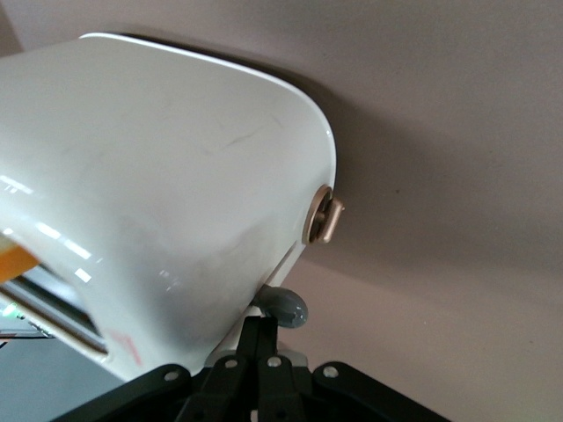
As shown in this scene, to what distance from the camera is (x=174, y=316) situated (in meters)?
0.12

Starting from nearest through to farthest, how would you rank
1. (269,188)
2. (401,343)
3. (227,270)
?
(227,270), (269,188), (401,343)

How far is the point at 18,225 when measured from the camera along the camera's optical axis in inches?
4.63

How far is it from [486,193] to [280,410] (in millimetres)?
182

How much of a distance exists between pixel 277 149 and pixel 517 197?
0.14 meters

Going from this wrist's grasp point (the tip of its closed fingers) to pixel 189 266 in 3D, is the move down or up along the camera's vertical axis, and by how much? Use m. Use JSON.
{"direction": "up", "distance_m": 0.033}

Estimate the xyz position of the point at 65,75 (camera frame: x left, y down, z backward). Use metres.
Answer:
(0.112, -0.070, -0.172)

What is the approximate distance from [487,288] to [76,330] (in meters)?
0.26

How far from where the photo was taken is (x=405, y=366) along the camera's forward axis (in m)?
0.33

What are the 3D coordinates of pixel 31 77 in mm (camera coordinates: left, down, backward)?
(125, -66, -164)

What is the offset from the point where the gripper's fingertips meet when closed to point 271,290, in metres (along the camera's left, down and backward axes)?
(-0.003, -0.016, -0.005)

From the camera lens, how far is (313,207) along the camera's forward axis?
0.644 ft

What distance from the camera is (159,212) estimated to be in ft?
0.40

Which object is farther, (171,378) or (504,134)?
(504,134)

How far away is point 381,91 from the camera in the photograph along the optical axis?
0.642 feet

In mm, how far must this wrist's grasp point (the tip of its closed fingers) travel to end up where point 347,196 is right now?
126

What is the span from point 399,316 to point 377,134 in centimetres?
16.8

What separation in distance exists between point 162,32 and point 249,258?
19.0cm

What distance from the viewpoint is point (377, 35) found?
180 millimetres

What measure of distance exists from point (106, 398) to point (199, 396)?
0.03 metres

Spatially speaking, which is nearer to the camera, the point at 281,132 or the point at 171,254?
the point at 171,254

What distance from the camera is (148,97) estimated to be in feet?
0.55

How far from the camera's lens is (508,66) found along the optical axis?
0.532ft

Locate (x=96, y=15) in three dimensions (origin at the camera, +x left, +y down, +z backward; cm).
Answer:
(14.6, -15.1, -25.9)

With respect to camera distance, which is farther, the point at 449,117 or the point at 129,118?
the point at 449,117

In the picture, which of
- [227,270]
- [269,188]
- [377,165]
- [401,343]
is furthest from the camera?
[401,343]

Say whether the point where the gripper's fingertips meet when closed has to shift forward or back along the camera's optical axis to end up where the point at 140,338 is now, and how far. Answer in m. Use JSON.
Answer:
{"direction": "back", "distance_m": 0.029}
